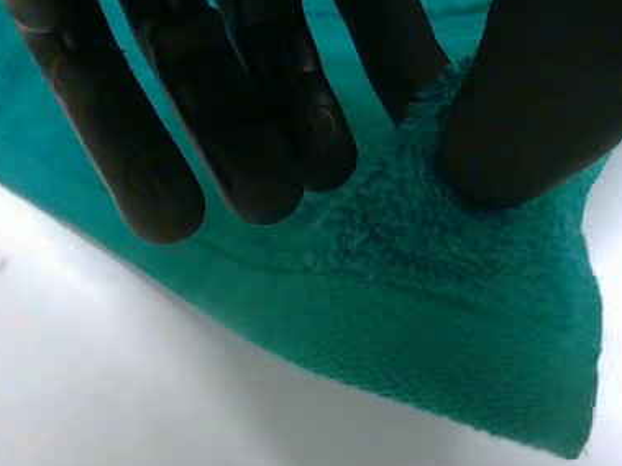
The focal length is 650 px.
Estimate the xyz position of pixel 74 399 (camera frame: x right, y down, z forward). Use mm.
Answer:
(-75, 53, 206)

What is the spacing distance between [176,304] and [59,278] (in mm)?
49

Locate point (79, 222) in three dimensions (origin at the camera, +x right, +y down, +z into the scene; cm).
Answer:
(-8.3, -0.4, 23.4)

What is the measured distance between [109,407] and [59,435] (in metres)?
0.018

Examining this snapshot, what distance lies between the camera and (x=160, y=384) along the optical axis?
0.201m

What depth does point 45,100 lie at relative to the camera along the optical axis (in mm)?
263

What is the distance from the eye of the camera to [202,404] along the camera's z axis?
19.5 centimetres

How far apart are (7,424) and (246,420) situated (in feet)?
0.270

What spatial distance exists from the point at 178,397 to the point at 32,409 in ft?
0.167

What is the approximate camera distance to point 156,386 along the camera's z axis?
0.660 feet

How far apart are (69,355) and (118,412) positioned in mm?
28

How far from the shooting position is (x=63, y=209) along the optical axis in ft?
0.783

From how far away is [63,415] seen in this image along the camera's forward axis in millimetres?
205

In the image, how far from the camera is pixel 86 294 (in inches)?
8.83

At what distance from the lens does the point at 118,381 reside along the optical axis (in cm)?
20.5

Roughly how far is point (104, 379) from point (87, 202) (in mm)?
66

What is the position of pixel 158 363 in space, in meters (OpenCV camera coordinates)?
(-0.048, 0.041, 0.204)

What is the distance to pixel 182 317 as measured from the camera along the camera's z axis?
0.684 feet
